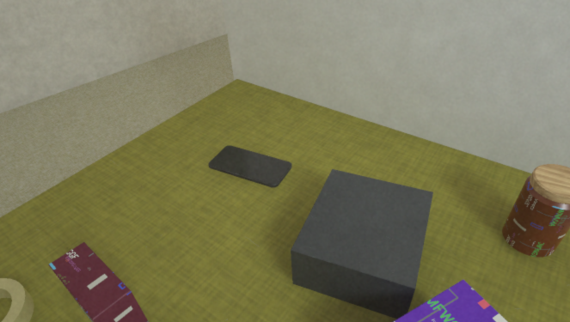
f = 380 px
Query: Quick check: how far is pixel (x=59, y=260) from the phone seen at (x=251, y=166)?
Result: 0.389 m
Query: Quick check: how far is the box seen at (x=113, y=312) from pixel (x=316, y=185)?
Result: 0.412 m
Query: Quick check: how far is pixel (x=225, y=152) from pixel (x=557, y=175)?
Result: 0.546 m
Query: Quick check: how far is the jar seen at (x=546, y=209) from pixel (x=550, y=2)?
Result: 0.294 m
